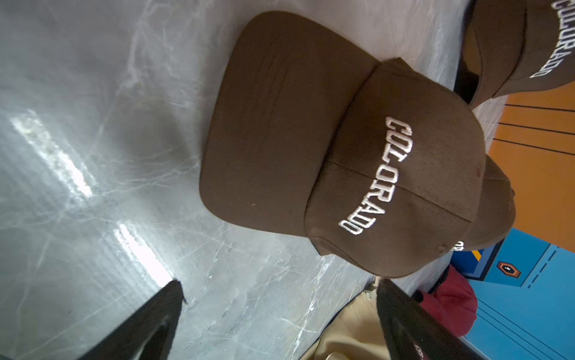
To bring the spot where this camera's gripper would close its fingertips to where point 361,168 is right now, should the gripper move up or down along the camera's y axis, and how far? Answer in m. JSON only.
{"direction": "up", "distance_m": 0.055}

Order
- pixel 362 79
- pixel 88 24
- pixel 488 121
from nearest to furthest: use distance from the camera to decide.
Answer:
pixel 88 24, pixel 362 79, pixel 488 121

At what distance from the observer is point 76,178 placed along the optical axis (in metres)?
0.106

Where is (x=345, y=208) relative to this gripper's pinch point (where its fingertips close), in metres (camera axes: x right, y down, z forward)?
(0.045, -0.030, 0.044)

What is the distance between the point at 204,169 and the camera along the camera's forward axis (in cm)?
13.3

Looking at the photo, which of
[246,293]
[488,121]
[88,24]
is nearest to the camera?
[88,24]

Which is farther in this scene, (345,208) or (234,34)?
(345,208)

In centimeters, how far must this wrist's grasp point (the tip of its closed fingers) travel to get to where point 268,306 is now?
16.4

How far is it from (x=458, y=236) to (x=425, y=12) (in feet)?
0.638

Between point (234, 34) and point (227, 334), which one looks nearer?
point (234, 34)

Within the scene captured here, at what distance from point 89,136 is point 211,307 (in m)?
0.161

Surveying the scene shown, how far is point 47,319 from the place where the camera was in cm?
12.3

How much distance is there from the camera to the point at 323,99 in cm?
13.3

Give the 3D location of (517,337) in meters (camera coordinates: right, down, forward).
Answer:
(0.722, 0.457, 0.614)

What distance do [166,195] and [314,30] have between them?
0.463 ft

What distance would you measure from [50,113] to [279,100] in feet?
0.368

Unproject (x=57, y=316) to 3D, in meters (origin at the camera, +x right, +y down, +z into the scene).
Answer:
(-0.139, 0.081, 0.125)

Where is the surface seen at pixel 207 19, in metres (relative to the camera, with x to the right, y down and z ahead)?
(-0.040, -0.081, 0.110)

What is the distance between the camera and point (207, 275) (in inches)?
6.78

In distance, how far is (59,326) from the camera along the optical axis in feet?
0.419

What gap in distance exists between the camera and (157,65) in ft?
0.350

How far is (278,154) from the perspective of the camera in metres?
0.133

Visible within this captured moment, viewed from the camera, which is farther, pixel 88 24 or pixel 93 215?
pixel 93 215

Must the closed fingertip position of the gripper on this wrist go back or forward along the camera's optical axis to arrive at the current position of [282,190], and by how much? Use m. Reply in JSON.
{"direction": "forward", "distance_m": 0.048}

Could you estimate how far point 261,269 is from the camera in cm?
20.4

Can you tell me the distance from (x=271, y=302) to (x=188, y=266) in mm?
117

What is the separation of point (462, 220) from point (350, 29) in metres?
0.153
